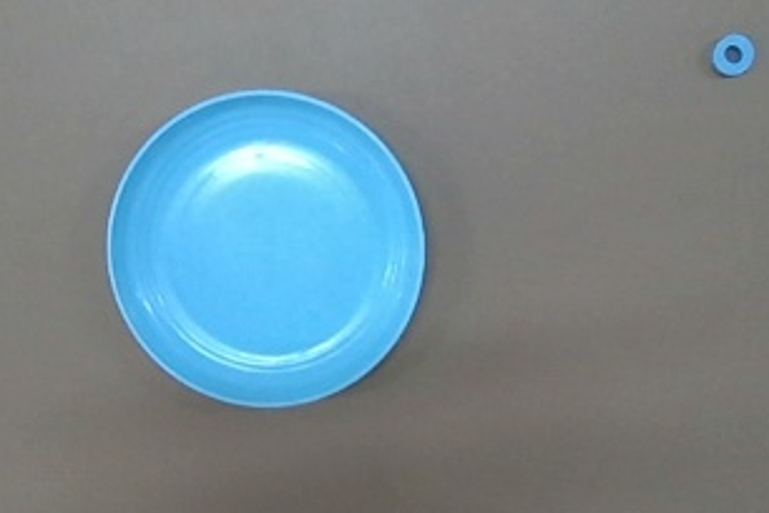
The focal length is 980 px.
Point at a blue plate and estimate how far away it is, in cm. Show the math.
Pixel: (265, 230)
Opposite edges: (266, 91), (266, 406)
Size in the image = 406 − 91 = 315 px
Actual size ≈ 19.6 cm
Distance = focal length × actual size / size in the image = 980 × 19.6 / 315 = 61.0 cm
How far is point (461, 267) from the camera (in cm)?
62.3
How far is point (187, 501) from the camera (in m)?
0.65
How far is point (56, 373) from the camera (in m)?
0.64
